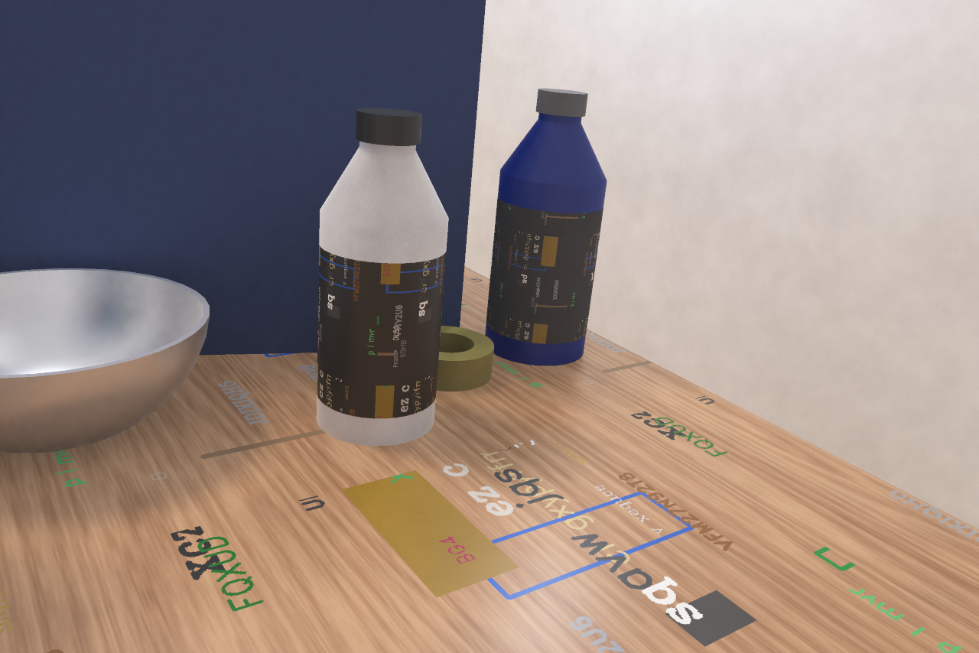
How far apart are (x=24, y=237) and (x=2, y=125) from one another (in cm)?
5.8

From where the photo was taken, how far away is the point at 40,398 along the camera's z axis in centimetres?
32.3

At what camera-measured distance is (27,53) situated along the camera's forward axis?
407mm

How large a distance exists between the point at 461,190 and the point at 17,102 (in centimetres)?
23.7

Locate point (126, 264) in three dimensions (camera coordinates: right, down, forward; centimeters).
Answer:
(-20.2, -3.5, 45.5)

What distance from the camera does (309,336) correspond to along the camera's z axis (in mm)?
498

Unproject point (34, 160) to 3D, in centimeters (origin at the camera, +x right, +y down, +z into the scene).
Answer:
(-23.6, -8.6, 42.5)

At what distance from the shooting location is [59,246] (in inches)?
17.44

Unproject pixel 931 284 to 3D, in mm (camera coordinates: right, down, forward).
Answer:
(333, -32, 617)

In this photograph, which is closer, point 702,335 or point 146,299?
point 146,299

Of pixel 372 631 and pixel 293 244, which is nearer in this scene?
pixel 372 631

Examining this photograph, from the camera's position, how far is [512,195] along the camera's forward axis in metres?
0.49

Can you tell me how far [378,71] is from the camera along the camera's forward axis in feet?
1.49

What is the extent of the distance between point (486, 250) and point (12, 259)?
709 millimetres

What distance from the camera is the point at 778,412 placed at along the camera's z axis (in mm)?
745

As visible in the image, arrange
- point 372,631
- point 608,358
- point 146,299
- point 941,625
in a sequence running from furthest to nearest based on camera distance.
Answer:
point 608,358
point 146,299
point 941,625
point 372,631

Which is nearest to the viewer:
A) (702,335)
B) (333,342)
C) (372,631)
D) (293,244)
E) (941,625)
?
(372,631)

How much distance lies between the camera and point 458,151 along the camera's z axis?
0.48 m

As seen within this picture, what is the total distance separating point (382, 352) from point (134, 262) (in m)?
0.17

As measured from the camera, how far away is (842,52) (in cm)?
65.1

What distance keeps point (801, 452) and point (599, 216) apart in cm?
17.9

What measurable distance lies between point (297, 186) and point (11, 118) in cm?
14.5

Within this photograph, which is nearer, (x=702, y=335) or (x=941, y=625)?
(x=941, y=625)
